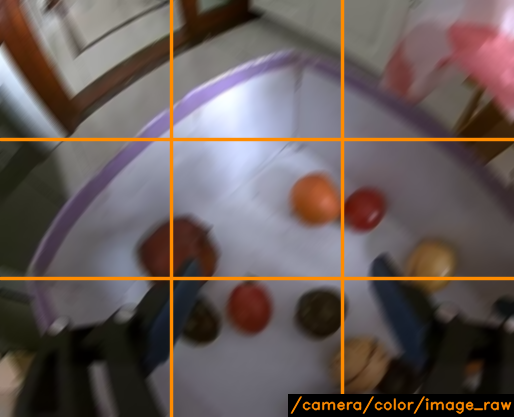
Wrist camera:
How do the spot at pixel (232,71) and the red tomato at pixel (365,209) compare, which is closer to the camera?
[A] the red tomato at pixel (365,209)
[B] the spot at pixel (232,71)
B
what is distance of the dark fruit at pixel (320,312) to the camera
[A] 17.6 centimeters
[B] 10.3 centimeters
A
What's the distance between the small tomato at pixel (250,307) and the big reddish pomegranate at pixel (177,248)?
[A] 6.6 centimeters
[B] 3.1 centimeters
A
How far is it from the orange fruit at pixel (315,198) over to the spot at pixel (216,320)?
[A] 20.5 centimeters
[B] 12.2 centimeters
B
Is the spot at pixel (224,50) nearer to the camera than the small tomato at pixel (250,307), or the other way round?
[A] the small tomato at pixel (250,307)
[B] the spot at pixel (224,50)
A
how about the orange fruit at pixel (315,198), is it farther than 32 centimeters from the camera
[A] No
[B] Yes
A
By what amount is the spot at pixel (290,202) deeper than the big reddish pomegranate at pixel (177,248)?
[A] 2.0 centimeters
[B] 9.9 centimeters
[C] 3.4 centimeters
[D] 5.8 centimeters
D
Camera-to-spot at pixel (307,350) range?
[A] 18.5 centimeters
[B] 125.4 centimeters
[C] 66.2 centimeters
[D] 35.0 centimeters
A
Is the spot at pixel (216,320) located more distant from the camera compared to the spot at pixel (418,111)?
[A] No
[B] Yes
B
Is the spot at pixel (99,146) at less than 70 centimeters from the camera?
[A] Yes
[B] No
B
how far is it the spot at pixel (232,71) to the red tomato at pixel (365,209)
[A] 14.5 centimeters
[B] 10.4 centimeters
A
